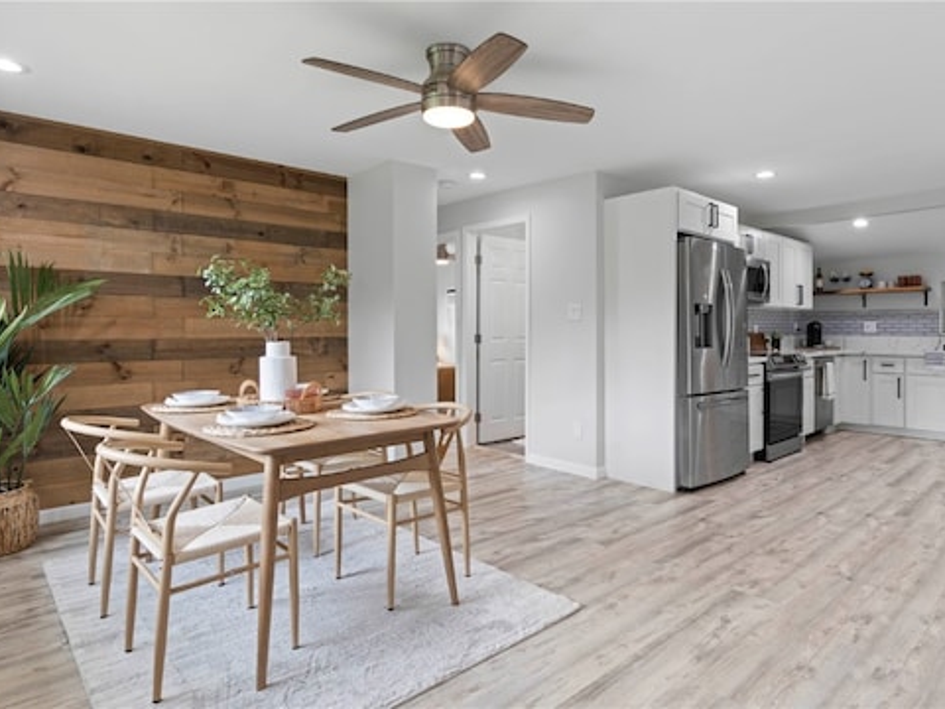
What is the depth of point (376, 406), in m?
2.550
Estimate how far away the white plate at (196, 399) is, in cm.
282.8
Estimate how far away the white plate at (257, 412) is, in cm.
227.9
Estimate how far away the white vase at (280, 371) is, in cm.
275.6
